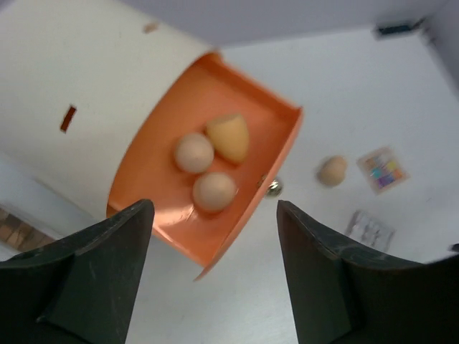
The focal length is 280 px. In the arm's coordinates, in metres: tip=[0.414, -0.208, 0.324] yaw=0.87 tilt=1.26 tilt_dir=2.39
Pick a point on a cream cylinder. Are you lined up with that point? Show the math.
Cream cylinder: at (86, 86)
Going straight down, the gripper lands at: (199, 239)
Gap right in the picture ≈ -0.101 m
Gap up in the picture ≈ 0.112 m
Picture right, in the arm's axes = (cos(yaw), sin(yaw)) = (cos(0.87), sin(0.87)) = (0.645, 0.764)
Picture up, in the arm's axes = (-sin(yaw), cos(yaw)) = (-0.764, 0.645)
Move = gap right × picture right + gap up × picture up = -0.101 × (0.645, 0.764) + 0.112 × (-0.764, 0.645) = (-0.151, -0.005) m
New position = tip + move = (0.414, -0.208) + (-0.151, -0.005) = (0.263, -0.213) m
Length of the move = √((-0.151)² + (-0.005)²) = 0.151 m
Lined up (within 0.02 m)? 0.151 ≥ 0.02, so no
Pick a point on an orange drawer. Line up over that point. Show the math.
Orange drawer: at (154, 136)
Going straight down, the gripper lands at: (199, 239)
Gap right in the picture ≈ -0.050 m
Gap up in the picture ≈ 0.104 m
Picture right, in the arm's axes = (cos(yaw), sin(yaw)) = (cos(0.87), sin(0.87)) = (0.645, 0.764)
Picture up, in the arm's axes = (-sin(yaw), cos(yaw)) = (-0.764, 0.645)
Move = gap right × picture right + gap up × picture up = -0.050 × (0.645, 0.764) + 0.104 × (-0.764, 0.645) = (-0.112, 0.029) m
New position = tip + move = (0.414, -0.208) + (-0.112, 0.029) = (0.302, -0.179) m
Length of the move = √((-0.112)² + 0.029²) = 0.116 m
Lined up before the move (within 0.02 m)? 0.116 ≥ 0.02, so no
